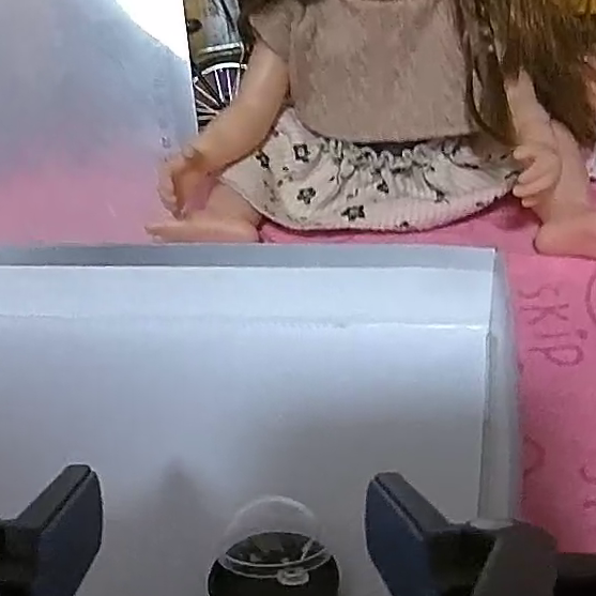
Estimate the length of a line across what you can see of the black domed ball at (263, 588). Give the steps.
Actual size ~ 3.3 cm
Opposite edges: (209, 594), (340, 581)
Size in the image = sqrt((340 - 209)**2 + (594 - 581)**2) = 132 px
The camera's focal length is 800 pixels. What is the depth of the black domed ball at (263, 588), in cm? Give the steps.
Depth = focal length * actual size / size in the image = 800 * 3.3 / 132 = 20.0 cm
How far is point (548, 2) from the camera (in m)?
0.33
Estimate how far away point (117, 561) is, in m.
0.21
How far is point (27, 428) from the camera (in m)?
0.27
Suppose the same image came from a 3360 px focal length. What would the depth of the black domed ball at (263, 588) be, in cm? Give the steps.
Depth = focal length * actual size / size in the image = 3360 * 3.3 / 132 = 84.0 cm
